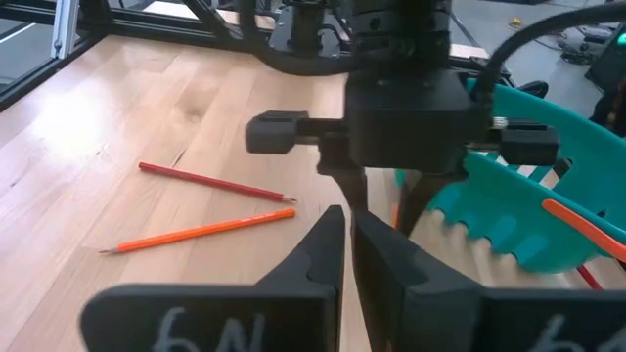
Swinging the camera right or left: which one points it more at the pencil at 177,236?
Left

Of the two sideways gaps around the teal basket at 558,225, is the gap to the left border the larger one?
Yes

